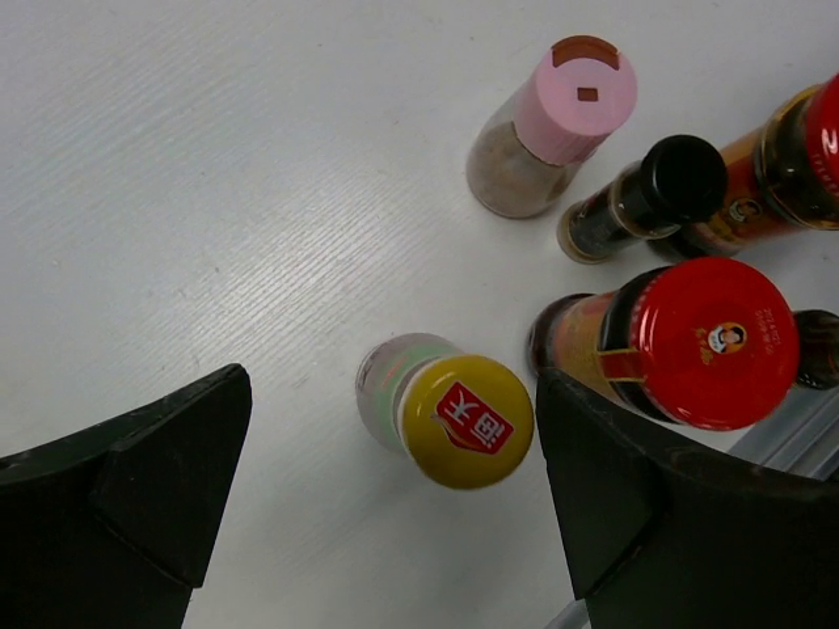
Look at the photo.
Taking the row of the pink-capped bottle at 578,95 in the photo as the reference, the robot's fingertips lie below it.
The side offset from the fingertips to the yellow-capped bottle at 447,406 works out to 0.6 inches to the right.
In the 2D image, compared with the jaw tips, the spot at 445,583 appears lower.
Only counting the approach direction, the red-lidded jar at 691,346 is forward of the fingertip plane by 1.2 inches.
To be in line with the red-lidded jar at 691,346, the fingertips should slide 4.3 inches to the right.
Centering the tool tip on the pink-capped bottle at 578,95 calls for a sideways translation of 3.1 inches to the right.
